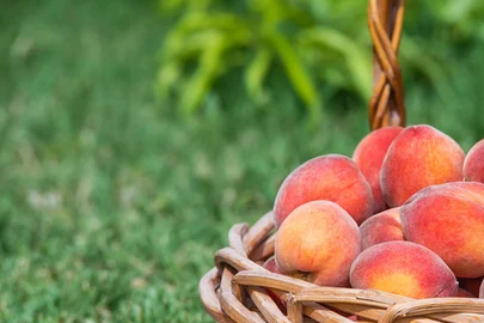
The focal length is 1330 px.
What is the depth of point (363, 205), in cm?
100.6
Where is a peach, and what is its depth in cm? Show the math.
Location: (403, 270)
Edge pixels: (354, 263), (457, 281)
Span in pixels = √((457 - 354)² + (281 - 263)²) = 105 px
Physical span ≈ 7.0 cm
Distance from the camera = focal length × physical span / span in pixels = 1330 × 7.0 / 105 = 88.7 cm
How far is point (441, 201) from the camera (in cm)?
92.5
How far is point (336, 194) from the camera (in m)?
0.988
